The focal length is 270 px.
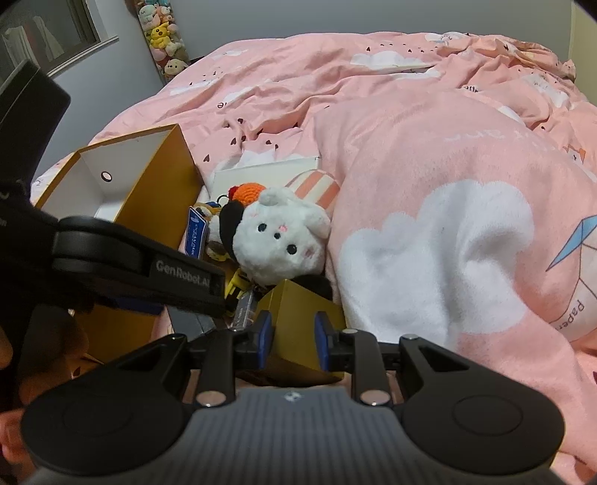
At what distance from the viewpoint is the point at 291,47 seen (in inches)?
21.98

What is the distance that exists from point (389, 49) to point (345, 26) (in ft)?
3.609

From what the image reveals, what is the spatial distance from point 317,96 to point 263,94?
11.5cm

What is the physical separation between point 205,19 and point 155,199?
1932 millimetres

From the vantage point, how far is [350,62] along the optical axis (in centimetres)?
51.5

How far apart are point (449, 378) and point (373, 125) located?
0.231m

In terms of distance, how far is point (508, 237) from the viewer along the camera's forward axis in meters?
0.109

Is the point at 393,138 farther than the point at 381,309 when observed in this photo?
Yes

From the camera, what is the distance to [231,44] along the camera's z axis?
3.299 ft

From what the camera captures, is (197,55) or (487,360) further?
(197,55)

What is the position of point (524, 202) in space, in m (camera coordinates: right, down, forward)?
(0.126, -0.026, 0.111)

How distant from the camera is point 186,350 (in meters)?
0.080

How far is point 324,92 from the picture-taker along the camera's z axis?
46.3 cm

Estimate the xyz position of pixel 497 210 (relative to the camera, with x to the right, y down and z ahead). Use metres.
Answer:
(0.106, -0.020, 0.115)

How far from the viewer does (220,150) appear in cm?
38.0

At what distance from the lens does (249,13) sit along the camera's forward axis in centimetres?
129.9

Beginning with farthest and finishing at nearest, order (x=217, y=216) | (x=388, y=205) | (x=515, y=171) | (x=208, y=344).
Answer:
(x=217, y=216)
(x=388, y=205)
(x=515, y=171)
(x=208, y=344)

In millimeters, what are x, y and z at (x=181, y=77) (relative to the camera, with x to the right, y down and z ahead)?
(-404, -619, 803)

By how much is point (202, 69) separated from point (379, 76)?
27.46 inches

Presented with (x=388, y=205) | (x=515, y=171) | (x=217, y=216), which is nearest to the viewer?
(x=515, y=171)

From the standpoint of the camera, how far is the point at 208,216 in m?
0.276

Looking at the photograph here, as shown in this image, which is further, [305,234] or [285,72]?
[285,72]

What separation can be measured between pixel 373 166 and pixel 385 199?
0.111ft
